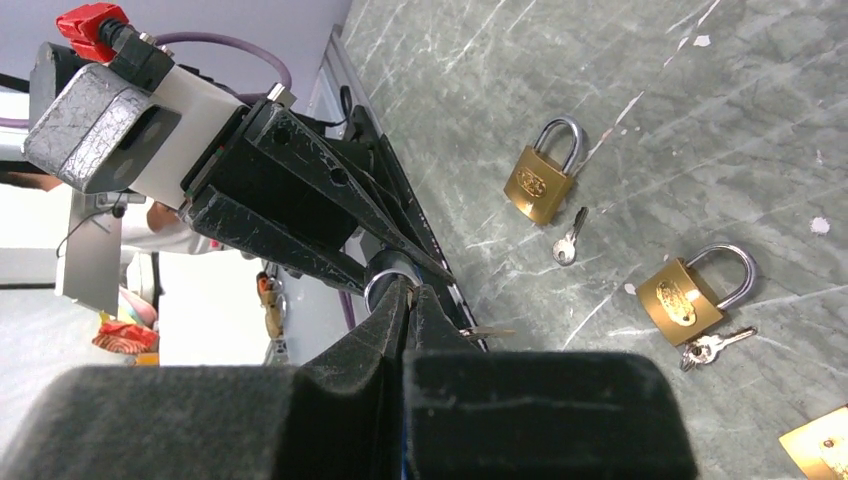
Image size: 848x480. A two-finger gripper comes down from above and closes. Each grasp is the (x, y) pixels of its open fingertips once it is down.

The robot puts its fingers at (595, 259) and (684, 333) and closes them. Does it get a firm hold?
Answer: No

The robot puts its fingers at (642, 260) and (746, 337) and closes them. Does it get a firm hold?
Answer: Yes

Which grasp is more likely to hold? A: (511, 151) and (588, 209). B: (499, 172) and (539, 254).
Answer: A

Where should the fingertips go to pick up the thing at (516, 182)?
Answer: [[515, 144], [590, 205]]

